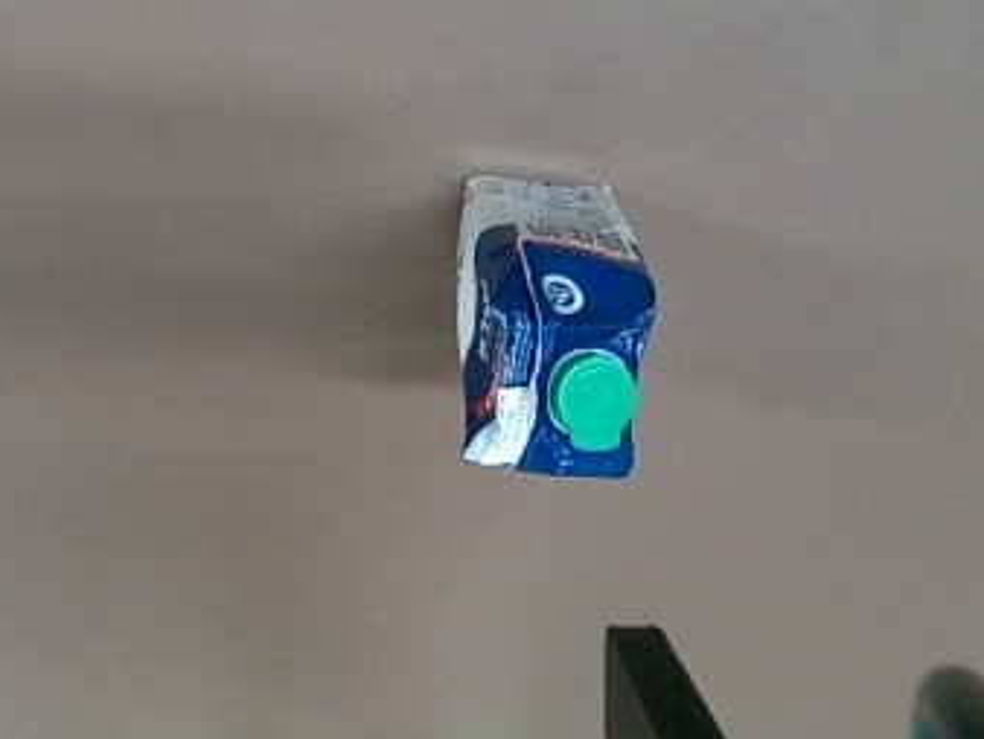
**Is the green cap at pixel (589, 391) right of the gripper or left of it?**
Confirmed: right.

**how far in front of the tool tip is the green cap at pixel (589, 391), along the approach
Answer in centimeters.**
24.9 centimeters more.

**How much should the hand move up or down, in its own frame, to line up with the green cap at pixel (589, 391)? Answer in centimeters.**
You'd move 2.6 centimeters down.

